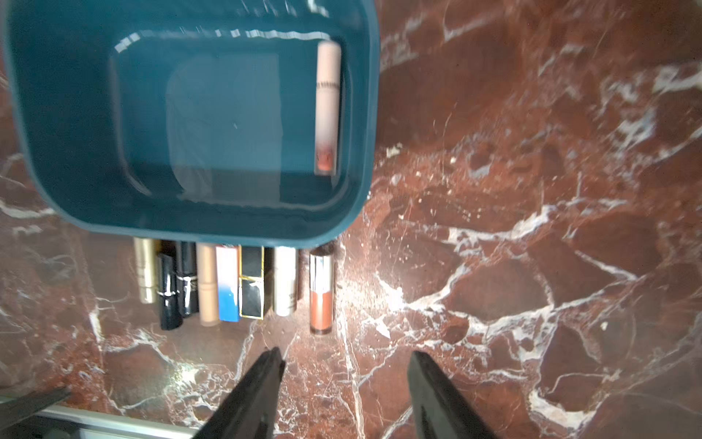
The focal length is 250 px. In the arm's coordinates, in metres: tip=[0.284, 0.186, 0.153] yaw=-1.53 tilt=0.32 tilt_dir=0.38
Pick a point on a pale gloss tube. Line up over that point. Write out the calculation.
Pale gloss tube: pixel (327, 49)
Spot straight below the gripper: (362, 251)
Offset right in the image ≈ -0.027 m
Offset up in the image ≈ 0.153 m
Image right, in the arm's axes = (cos(yaw), sin(yaw)) = (cos(-1.53), sin(-1.53)) = (0.041, -0.999)
Image up, in the arm's axes = (-sin(yaw), cos(yaw)) = (0.999, 0.041)
Move = offset right × image right + offset up × image up = -0.027 × (0.041, -0.999) + 0.153 × (0.999, 0.041) = (0.152, 0.033) m
Target = tip + move = (0.284, 0.186) + (0.152, 0.033) = (0.436, 0.219) m
Distance to move = √(0.152² + 0.033²) = 0.156 m
Lined up before moving (within 0.02 m)? 0.156 ≥ 0.02, so no
